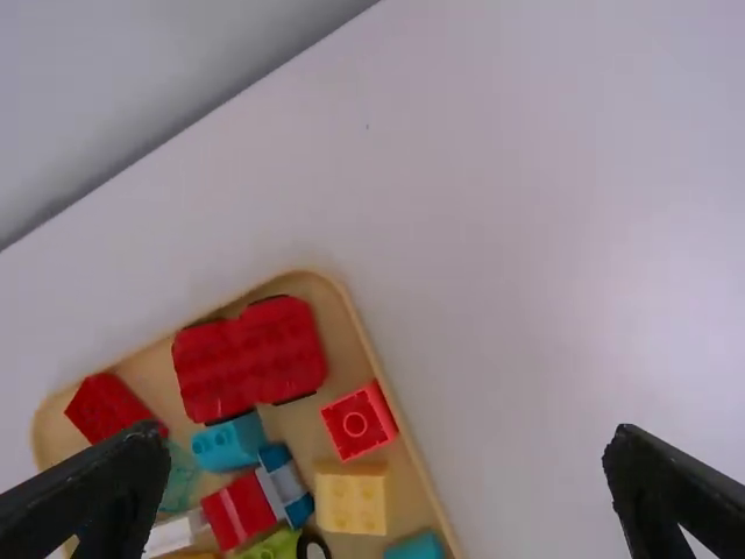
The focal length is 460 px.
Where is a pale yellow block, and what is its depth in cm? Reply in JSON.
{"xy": [350, 489], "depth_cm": 25.0}
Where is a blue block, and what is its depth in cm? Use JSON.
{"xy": [228, 445], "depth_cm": 26.1}
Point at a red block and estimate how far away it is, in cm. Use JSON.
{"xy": [105, 407], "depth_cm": 29.5}
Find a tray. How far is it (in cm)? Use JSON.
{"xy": [414, 509], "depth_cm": 25.8}
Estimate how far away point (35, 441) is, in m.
0.33
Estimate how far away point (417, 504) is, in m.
0.26
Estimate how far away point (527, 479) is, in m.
0.24
